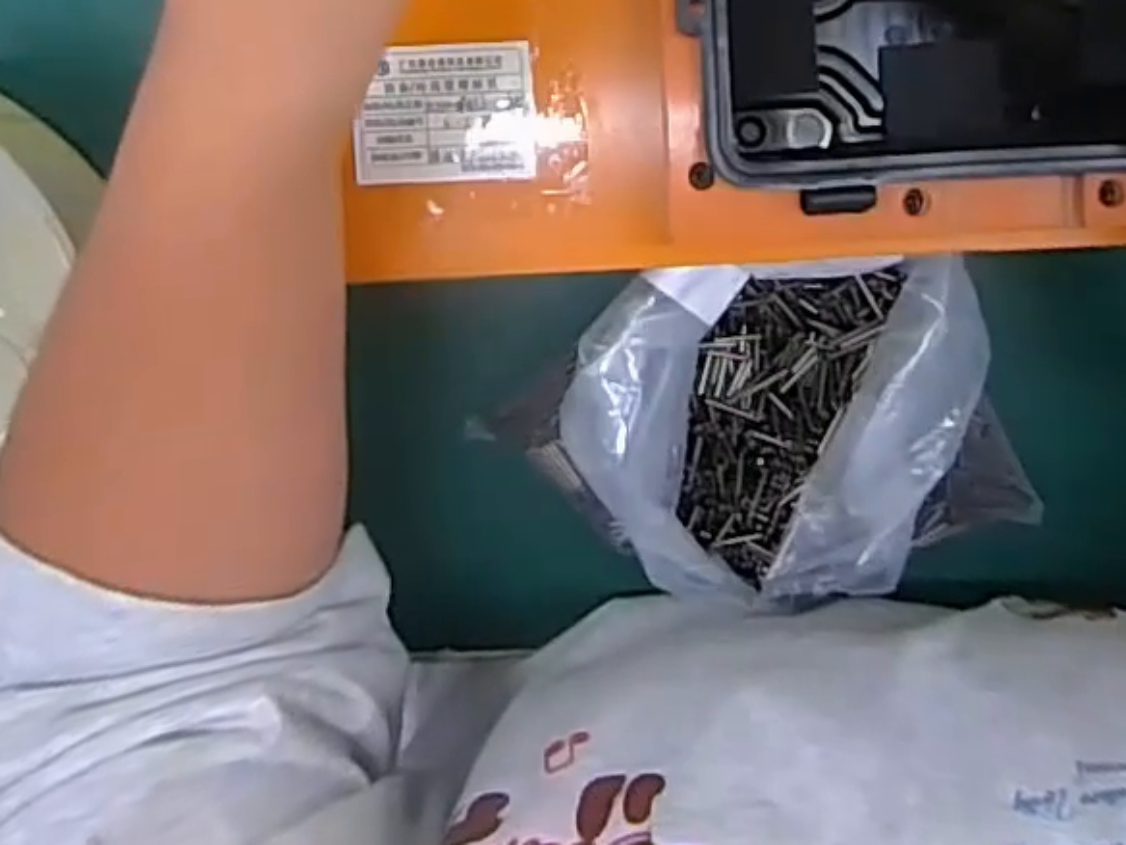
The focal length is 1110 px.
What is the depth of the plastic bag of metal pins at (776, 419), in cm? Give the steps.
Opposite edges: (471, 434), (995, 412)
Real size ≈ 18.4 cm
Size in the image = √((995 − 471)² + (434 − 412)²) = 524 px
Depth = focal length × real size ÷ size in the image = 1110 × 18.4 ÷ 524 = 39.0 cm
